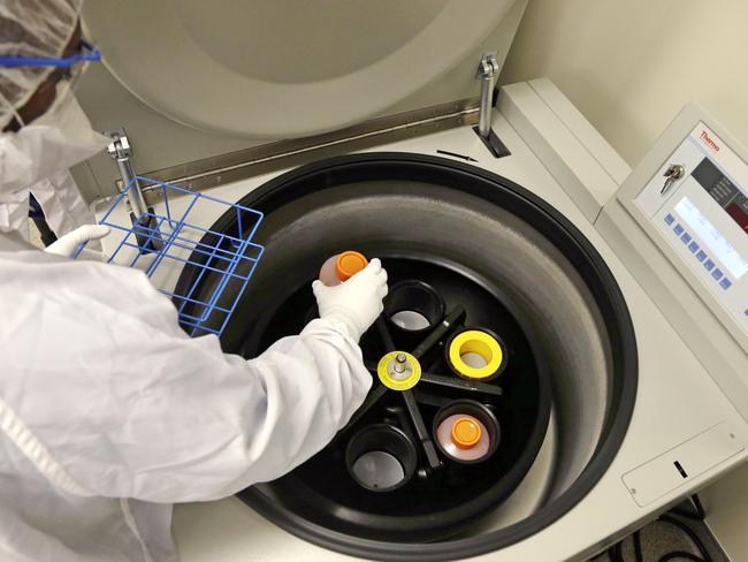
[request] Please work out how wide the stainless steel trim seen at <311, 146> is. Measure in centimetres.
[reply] Approximately 3.3 cm.
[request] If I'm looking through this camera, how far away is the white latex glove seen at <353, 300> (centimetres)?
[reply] Roughly 117.7 cm.
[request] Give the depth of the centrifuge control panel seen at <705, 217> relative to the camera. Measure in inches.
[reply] It's 44.7 in away.
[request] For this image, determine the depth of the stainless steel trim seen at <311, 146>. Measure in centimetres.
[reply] Its depth is about 135.4 cm.
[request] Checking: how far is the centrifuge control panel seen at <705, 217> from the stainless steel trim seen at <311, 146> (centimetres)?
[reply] Approximately 60.0 cm.
